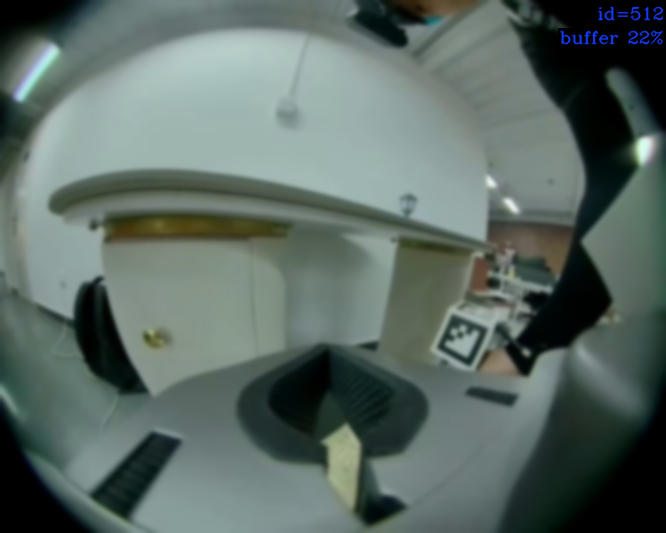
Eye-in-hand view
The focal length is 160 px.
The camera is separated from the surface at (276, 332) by 304 mm.
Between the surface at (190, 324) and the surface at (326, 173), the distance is 738 mm.
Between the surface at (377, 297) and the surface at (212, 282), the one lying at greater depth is the surface at (377, 297).
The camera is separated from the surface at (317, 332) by 814 mm.
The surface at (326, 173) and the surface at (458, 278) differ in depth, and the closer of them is the surface at (458, 278).
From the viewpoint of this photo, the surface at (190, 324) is 153 mm away.
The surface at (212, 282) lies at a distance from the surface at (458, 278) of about 598 mm.
